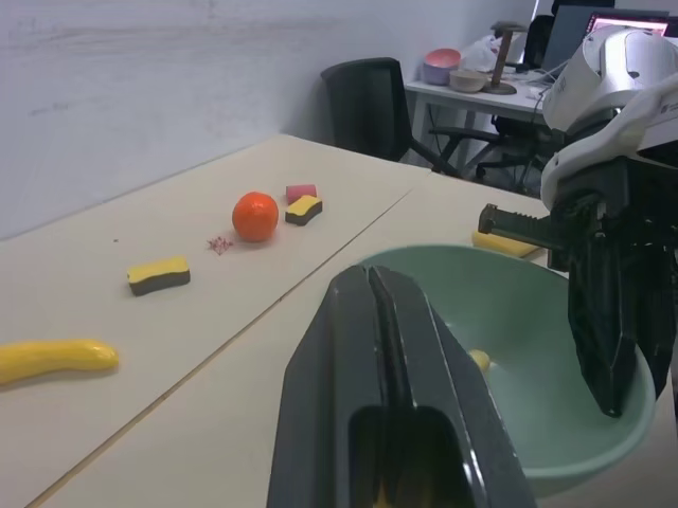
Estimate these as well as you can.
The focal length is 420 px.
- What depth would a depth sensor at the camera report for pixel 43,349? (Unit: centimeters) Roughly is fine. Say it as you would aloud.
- Thirty-four centimetres.
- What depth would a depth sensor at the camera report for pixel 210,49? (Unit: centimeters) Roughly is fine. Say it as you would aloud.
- Seventy-five centimetres.
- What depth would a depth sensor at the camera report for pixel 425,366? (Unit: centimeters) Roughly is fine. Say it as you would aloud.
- Six centimetres.
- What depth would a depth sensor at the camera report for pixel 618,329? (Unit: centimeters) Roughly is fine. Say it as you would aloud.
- Sixteen centimetres.
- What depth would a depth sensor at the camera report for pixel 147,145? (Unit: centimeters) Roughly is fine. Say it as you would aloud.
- Seventy centimetres.
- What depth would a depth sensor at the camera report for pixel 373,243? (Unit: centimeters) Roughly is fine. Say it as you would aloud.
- Fifty-eight centimetres.
